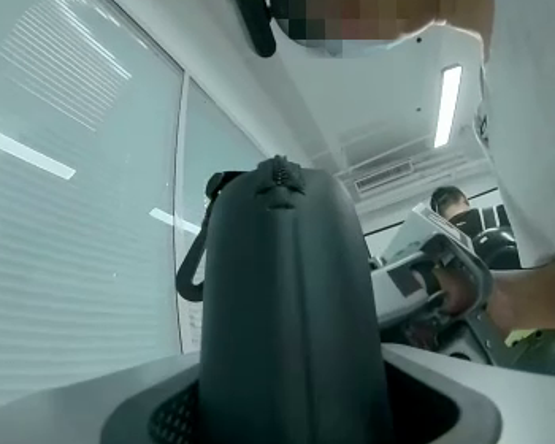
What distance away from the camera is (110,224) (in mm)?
502

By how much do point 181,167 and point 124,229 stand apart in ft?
1.136

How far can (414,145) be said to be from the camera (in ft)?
11.046

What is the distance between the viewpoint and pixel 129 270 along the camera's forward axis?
1.664 feet

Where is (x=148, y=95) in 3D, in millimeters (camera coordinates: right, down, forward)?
(-463, -446, 756)

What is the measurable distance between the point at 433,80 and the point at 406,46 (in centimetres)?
68.7

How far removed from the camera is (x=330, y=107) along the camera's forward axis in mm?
2625

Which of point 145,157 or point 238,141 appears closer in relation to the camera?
point 145,157

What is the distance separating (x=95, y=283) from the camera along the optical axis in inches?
16.63

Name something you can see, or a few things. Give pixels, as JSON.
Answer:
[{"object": "case", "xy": [283, 305]}]

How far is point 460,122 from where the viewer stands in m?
2.788

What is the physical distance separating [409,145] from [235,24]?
2.988 m

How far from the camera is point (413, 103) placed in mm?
2659

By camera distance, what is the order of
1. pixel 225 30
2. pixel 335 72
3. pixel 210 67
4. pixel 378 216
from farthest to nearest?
pixel 378 216 > pixel 335 72 > pixel 225 30 > pixel 210 67

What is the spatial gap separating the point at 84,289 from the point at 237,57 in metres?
2.183

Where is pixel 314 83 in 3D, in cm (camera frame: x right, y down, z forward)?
(36.7, -147.2, 231.4)

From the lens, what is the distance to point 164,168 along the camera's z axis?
0.733m

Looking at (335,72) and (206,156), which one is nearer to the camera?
(206,156)
